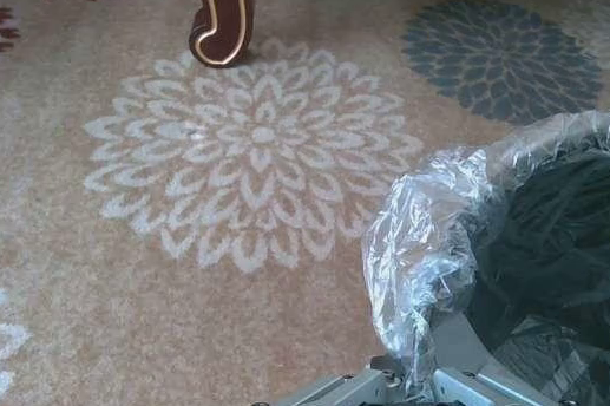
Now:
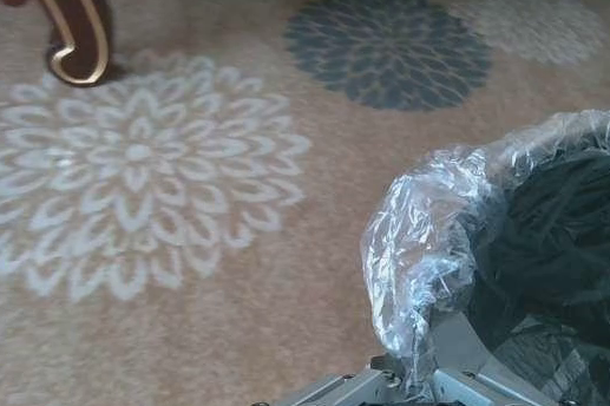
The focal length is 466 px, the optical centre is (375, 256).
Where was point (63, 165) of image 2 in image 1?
[195, 139]
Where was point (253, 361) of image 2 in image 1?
[360, 348]
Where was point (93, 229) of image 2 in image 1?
[220, 202]
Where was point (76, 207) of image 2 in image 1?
[205, 179]
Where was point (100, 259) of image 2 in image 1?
[226, 231]
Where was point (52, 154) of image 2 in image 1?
[187, 127]
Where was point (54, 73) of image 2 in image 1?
[193, 53]
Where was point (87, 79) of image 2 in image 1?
[221, 61]
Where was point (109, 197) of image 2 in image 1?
[235, 174]
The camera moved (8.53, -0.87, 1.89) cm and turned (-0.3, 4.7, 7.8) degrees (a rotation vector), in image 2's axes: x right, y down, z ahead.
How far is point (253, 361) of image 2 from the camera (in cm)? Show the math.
In image 1: (360, 348)
Lens distortion: small
Without the rotation = (360, 348) rotated by (0.3, -4.7, -7.8) degrees = (334, 350)
Disparity in x = 334 − 253 = 81 px
Pixels from centre = 334 − 375 = -41 px
Depth = (focal length × move right − pixels from centre × move ahead) / disparity = (466 × 8.53 − (-41) × 1.89) / 81 = (3974.98 − (-77.49)) / 81 = 4052.47 / 81 = 50.0 cm
